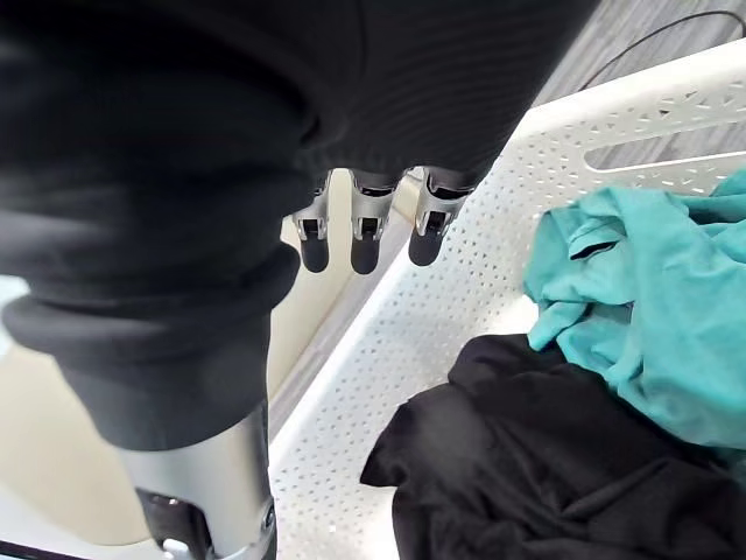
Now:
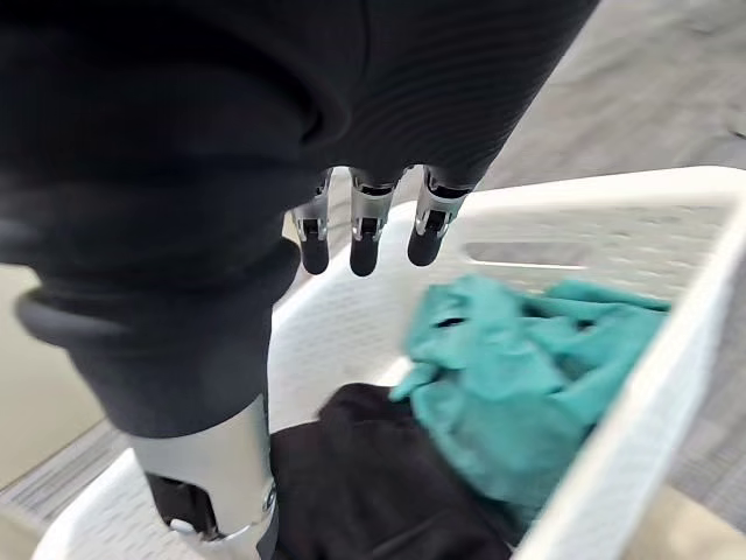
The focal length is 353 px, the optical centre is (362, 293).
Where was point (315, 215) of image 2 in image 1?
on the gripper
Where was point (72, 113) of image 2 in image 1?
on the gripper
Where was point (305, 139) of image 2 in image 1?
on the gripper
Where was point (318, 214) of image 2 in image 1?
on the gripper
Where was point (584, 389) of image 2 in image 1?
out of view
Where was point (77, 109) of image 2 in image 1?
on the gripper
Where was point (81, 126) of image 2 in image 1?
on the gripper
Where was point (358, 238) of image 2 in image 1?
on the gripper
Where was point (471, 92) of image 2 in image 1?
on the gripper
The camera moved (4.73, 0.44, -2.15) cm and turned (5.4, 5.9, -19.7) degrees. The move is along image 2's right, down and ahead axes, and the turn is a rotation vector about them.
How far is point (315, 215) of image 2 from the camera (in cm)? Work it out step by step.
Same point in image 1: it moves with the camera, so can't triangulate
Depth ≈ 14.2 cm
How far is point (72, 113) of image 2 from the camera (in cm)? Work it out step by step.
Same point in image 1: it moves with the camera, so can't triangulate
Depth ≈ 3.4 cm
